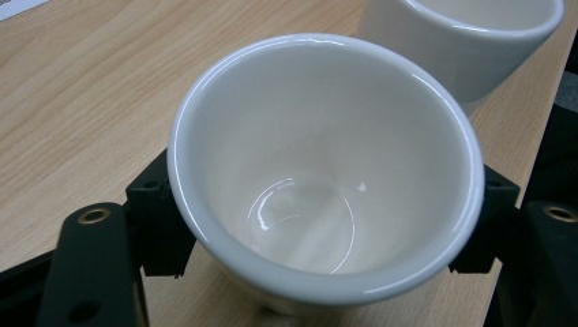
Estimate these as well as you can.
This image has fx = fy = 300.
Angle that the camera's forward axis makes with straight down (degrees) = 31 degrees
